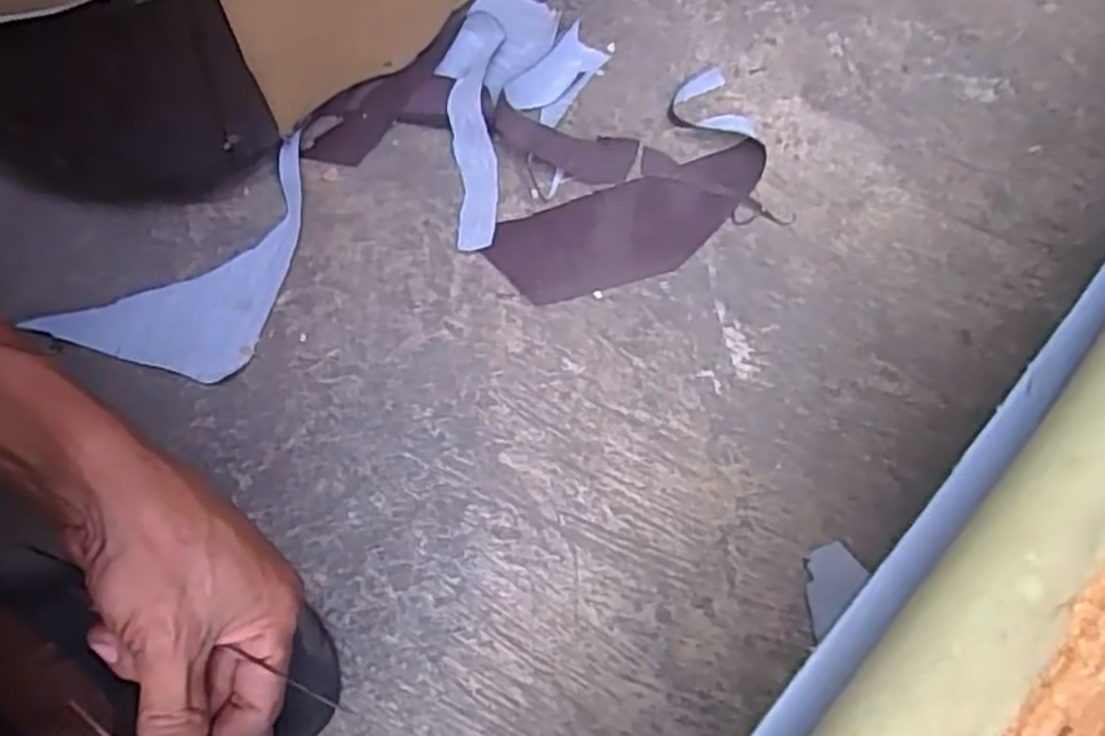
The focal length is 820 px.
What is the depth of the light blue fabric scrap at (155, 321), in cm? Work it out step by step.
Edge pixels: (20, 327), (299, 135)
Physical span: about 22.9 cm
Span in pixels = sqrt((299 - 20)^2 + (327 - 135)^2) = 339 px
Distance = focal length * physical span / span in pixels = 820 * 22.9 / 339 = 55.4 cm
